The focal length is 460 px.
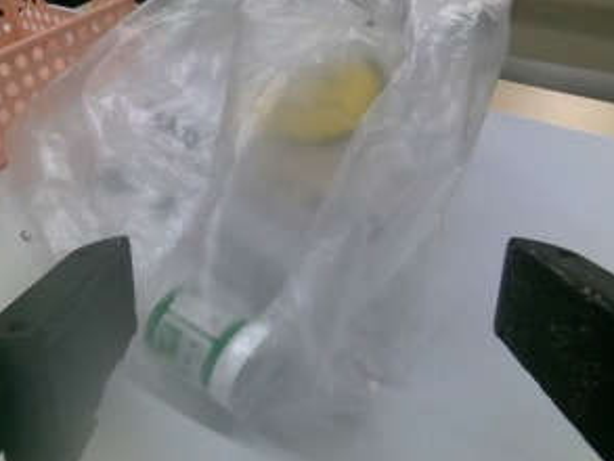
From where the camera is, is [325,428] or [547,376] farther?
[325,428]

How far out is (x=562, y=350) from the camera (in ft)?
0.260

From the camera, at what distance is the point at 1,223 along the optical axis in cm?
30.2

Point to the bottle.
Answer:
(208, 342)

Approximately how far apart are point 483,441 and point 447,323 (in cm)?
6.1

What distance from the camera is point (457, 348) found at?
0.793 ft

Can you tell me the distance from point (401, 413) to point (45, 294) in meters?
0.187

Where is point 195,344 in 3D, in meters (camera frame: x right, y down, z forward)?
(-0.051, 0.052, 0.204)

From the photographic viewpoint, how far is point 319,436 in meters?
0.209

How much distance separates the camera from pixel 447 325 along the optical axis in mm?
250

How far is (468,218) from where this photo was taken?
0.304 metres

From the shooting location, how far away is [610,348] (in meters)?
0.070

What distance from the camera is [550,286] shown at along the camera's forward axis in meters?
0.081

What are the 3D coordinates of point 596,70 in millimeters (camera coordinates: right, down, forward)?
(834, -465, 1373)

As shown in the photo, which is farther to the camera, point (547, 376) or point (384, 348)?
point (384, 348)

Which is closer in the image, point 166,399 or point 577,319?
point 577,319

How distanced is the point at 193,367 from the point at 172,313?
28 mm

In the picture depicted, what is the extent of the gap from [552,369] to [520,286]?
0.015 metres
